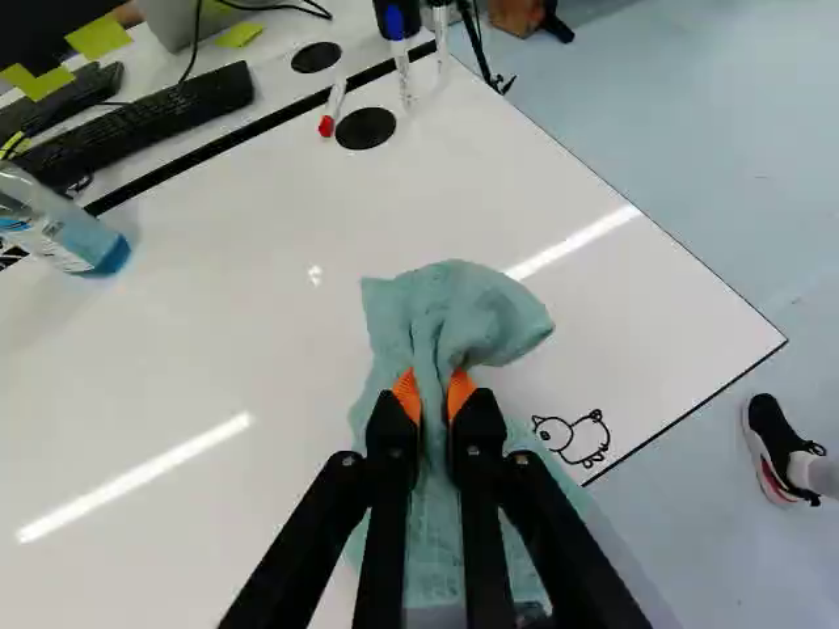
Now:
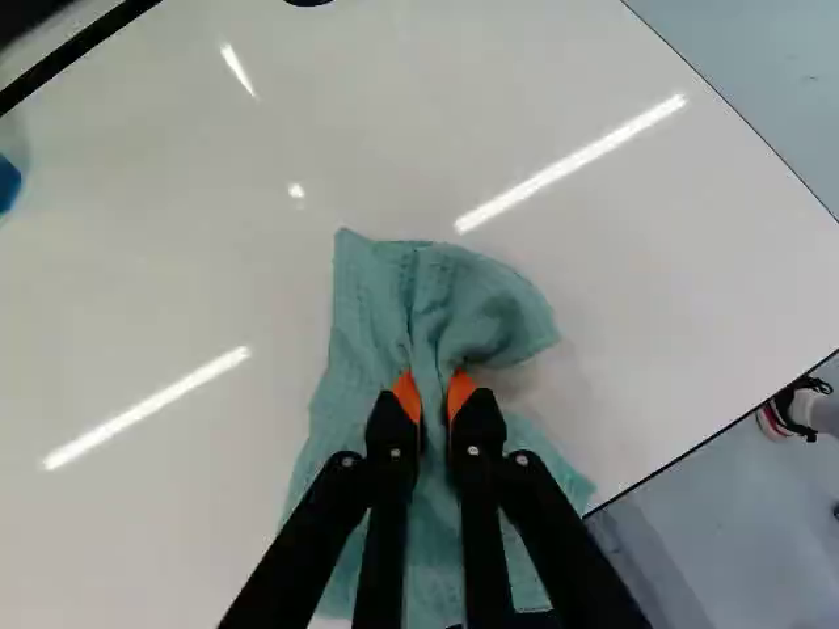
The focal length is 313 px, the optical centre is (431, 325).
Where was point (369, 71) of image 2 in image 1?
[394, 194]
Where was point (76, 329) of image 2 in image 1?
[164, 365]
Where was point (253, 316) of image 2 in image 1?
[305, 355]
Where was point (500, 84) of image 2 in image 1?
[482, 203]
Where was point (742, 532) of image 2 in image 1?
[764, 609]
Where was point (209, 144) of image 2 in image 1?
[280, 238]
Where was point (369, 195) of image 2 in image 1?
[392, 273]
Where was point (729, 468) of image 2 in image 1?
[741, 537]
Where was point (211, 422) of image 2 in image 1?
[266, 435]
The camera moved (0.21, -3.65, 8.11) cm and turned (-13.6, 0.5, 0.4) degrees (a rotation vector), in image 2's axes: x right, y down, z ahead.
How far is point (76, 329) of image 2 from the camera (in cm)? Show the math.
Match in image 1: (164, 365)
Lens distortion: too large to triangulate
Depth by eye ≈ 24.7 cm
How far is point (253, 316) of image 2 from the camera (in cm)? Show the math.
Match in image 1: (305, 355)
Lens distortion: small
With the camera's turn undone = (305, 355) rotated by (13.6, -0.5, -0.4) degrees = (301, 281)
Parallax in x = 301 - 253 = 48 px
Pixels from centre = 301 - 431 = -130 px
Depth = (focal length × move right - pixels from centre × move ahead) / parallax = (313 × 0.21 - (-130) × 8.11) / 48 = (65.73 - (-1054.3)) / 48 = 1120.03 / 48 = 23.3 cm
